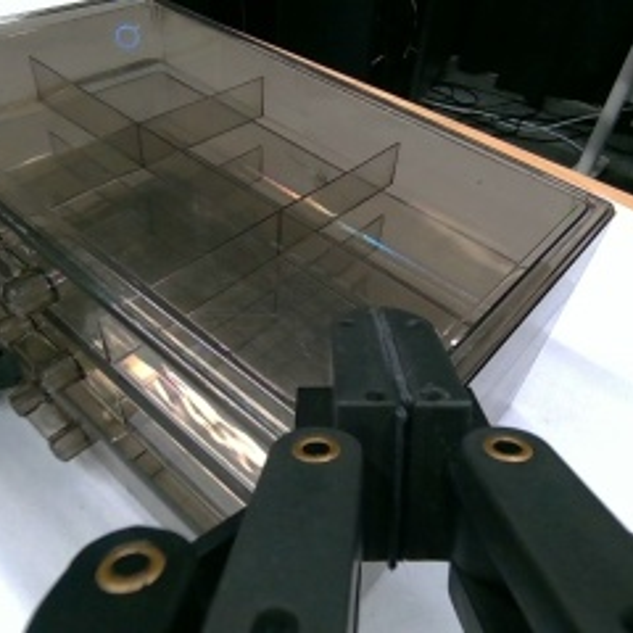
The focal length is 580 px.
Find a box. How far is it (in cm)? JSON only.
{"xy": [267, 191], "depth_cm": 26.5}
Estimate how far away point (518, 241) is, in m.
0.20
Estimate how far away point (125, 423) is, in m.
0.17
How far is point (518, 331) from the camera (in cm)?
14.0
